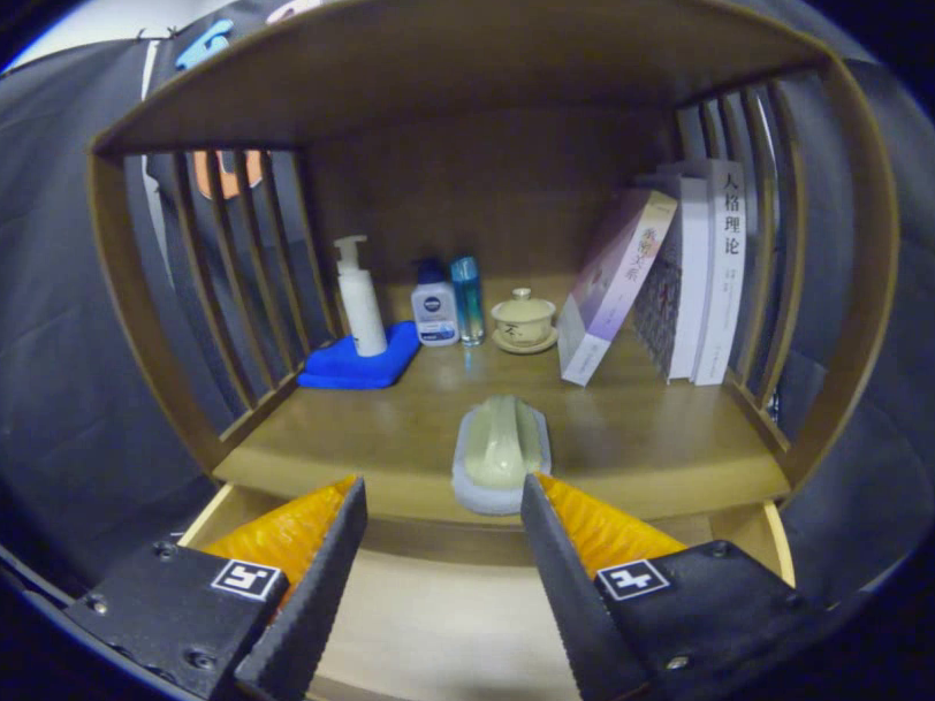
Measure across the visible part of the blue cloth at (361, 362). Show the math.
True span: about 16.9 cm
Edges: (299, 379), (418, 348)
Apparent span = sqrt((418 - 299)^2 + (379 - 348)^2) = 123 px
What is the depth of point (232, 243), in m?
0.35
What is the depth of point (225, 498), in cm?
28.3
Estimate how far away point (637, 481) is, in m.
0.24
